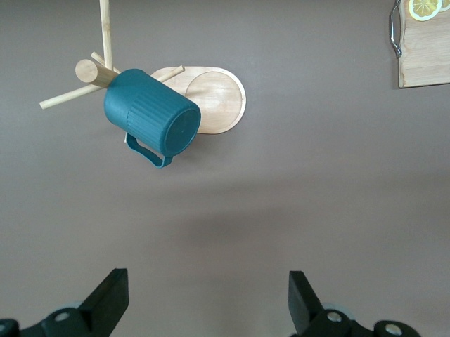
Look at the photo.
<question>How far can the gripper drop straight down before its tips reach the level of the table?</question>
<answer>43.4 cm.</answer>
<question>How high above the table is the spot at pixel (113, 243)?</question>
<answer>0.0 cm.</answer>
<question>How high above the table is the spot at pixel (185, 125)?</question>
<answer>22.7 cm.</answer>
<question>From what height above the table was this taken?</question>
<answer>58.5 cm.</answer>
